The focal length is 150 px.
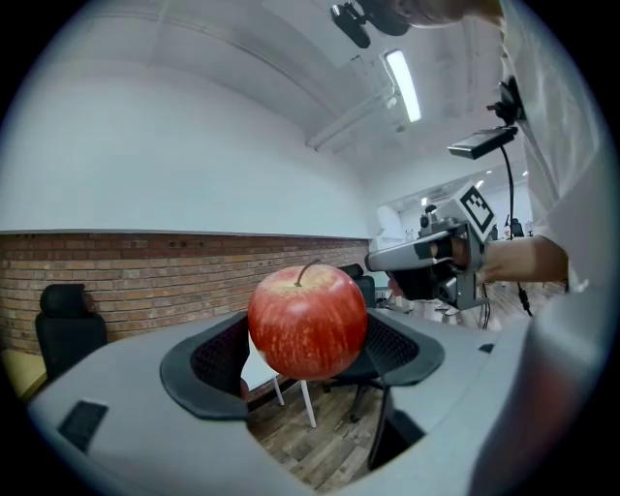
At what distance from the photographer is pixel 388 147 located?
2703 millimetres

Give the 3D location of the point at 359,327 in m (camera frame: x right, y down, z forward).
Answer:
(0.027, 0.044, 0.070)

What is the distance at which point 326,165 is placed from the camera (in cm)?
213.0

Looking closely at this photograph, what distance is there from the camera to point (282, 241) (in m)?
1.368

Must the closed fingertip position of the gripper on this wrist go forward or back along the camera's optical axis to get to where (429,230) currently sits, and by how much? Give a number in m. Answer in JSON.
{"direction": "forward", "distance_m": 0.054}

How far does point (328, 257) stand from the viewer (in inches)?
74.24

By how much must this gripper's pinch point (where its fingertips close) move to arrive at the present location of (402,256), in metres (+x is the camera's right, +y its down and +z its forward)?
(0.093, -0.042, 0.032)

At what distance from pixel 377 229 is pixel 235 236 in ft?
9.446

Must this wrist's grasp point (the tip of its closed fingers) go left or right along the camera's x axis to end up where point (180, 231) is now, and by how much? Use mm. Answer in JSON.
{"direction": "left", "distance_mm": 726}

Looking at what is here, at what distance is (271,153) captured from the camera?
129.4cm

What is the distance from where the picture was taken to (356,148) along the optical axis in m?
2.547

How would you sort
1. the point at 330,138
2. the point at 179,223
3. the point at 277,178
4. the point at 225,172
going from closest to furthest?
the point at 179,223 < the point at 225,172 < the point at 277,178 < the point at 330,138

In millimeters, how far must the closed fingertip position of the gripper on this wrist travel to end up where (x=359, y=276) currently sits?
1426

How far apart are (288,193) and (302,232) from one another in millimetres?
405

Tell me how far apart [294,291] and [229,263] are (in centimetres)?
106.1

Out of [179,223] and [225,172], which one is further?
[225,172]

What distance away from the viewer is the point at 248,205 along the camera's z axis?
1.019 metres

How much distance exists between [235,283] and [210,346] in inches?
42.07

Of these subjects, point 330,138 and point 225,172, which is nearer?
point 225,172

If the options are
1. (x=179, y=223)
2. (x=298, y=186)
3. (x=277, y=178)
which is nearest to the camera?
(x=179, y=223)

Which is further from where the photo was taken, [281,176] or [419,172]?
[419,172]

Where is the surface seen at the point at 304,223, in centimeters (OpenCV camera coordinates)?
(-4.3, -22.5, 145.7)

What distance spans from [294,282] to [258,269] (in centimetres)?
113.9

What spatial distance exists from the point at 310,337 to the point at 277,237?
1.311 metres

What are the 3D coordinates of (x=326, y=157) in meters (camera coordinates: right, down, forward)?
(0.298, -1.462, 2.194)

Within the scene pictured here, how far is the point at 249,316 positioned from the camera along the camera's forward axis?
75 mm

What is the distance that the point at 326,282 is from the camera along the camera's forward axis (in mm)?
77
